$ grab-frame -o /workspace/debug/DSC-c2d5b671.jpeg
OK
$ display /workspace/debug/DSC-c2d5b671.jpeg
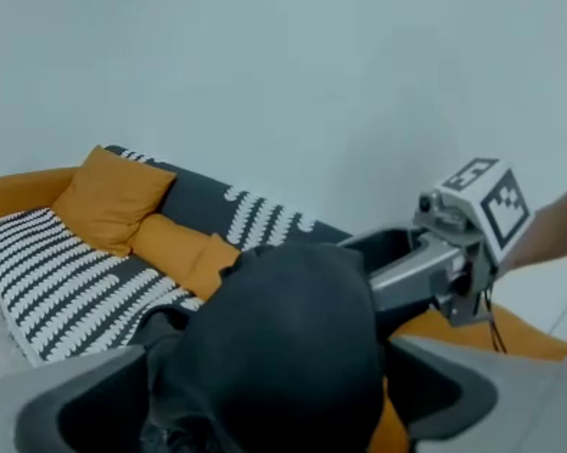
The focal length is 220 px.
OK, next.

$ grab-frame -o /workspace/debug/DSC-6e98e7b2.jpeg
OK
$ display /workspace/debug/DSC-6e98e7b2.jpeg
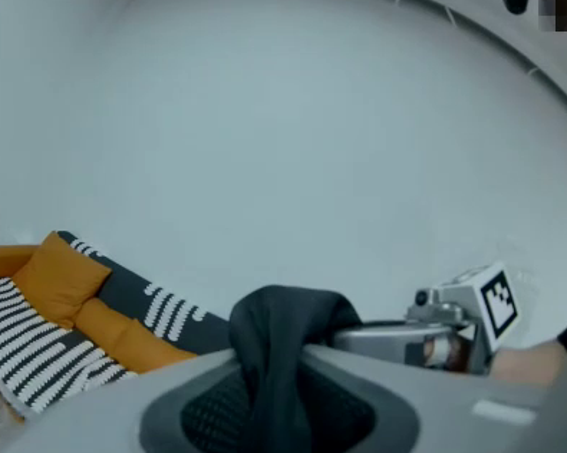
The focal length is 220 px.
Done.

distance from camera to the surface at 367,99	116.6 cm
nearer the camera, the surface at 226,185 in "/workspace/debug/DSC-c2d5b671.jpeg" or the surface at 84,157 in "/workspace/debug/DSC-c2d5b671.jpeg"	the surface at 226,185 in "/workspace/debug/DSC-c2d5b671.jpeg"
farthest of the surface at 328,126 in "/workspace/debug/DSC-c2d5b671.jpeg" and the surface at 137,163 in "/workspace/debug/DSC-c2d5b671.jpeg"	the surface at 137,163 in "/workspace/debug/DSC-c2d5b671.jpeg"
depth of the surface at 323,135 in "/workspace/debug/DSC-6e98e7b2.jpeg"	114.4 cm
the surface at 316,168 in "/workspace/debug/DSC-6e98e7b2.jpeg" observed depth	112.7 cm
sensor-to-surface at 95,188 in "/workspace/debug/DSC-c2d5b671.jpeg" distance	76.1 cm
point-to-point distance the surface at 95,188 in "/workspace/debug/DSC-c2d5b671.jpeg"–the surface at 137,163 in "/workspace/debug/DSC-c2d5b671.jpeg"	22.3 cm
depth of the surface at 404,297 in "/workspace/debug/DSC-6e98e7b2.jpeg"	107.0 cm
